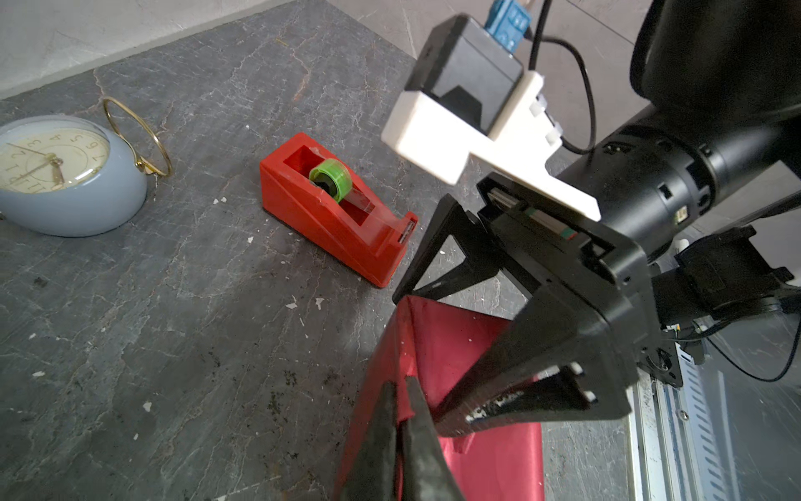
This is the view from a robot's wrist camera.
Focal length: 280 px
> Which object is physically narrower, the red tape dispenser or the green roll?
The green roll.
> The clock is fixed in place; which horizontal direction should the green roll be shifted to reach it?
Left.
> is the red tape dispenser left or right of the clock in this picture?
Right.
